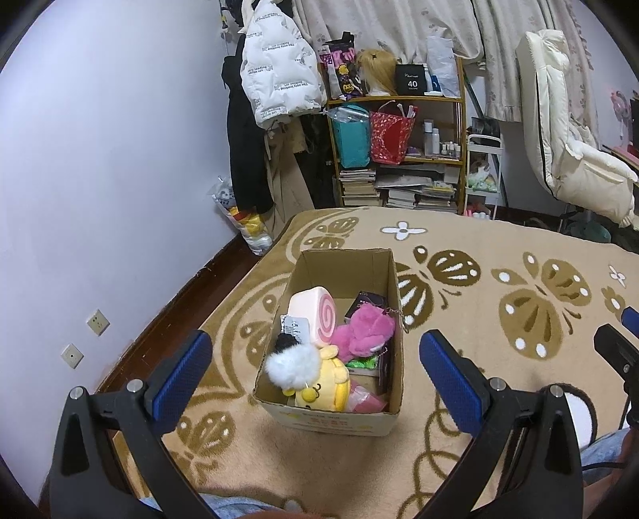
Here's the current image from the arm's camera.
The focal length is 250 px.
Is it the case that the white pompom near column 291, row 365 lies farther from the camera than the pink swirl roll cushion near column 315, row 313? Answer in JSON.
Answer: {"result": false}
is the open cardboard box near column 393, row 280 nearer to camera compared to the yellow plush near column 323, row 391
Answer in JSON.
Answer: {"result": false}
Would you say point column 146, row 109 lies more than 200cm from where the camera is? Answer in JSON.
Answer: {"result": false}
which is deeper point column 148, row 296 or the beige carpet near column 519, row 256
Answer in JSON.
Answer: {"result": "point column 148, row 296"}
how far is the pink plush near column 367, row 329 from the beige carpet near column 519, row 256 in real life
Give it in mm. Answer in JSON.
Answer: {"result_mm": 457}
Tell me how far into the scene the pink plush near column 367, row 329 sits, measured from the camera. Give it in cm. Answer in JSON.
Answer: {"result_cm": 27.9}
